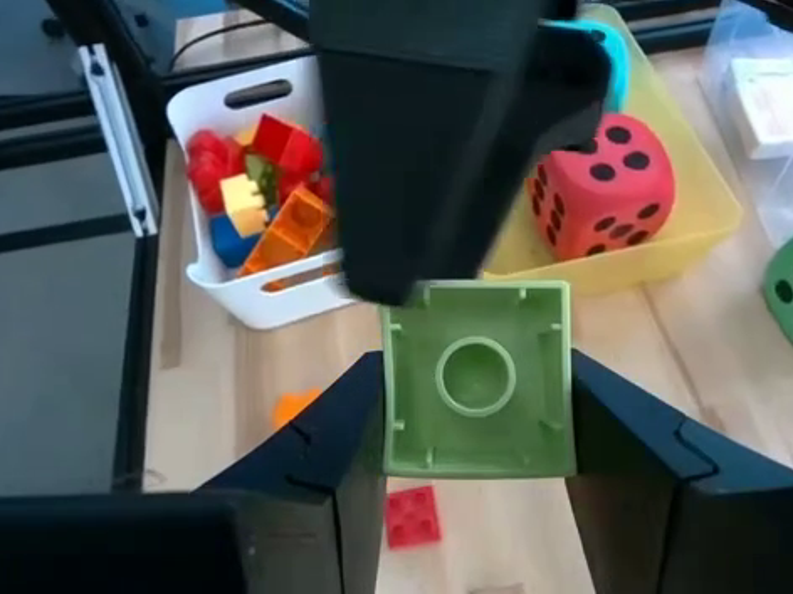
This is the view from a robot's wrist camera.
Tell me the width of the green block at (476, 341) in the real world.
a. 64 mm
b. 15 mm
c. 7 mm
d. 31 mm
d
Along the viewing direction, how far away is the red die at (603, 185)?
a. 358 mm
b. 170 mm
a
